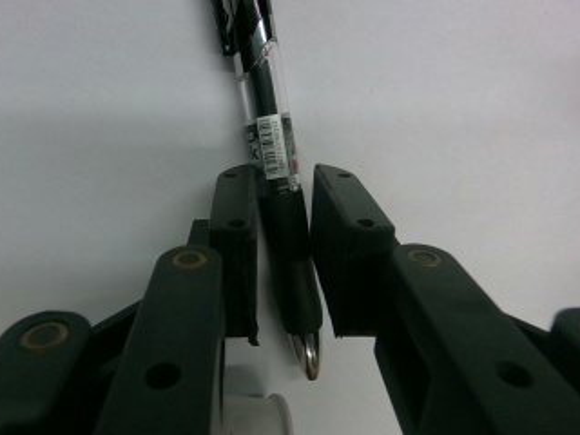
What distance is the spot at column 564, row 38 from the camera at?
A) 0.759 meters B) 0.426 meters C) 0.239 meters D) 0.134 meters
D) 0.134 meters
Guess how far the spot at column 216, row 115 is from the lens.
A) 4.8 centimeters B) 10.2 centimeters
B) 10.2 centimeters
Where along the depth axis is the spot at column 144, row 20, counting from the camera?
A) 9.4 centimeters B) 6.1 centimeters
A) 9.4 centimeters
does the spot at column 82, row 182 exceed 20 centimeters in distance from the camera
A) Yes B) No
B) No
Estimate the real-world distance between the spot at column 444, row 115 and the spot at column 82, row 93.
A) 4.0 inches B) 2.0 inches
A) 4.0 inches
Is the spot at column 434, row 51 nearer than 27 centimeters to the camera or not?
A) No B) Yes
B) Yes
